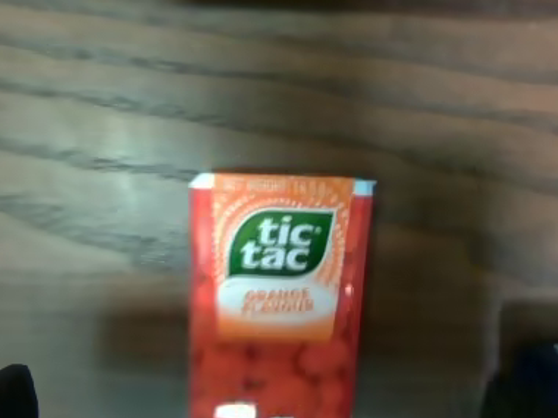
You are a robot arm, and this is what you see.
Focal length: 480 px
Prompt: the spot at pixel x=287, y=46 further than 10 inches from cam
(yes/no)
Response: No.

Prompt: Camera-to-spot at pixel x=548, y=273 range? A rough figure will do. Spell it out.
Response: Five inches.

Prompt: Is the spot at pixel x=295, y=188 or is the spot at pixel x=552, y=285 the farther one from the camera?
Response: The spot at pixel x=552, y=285.

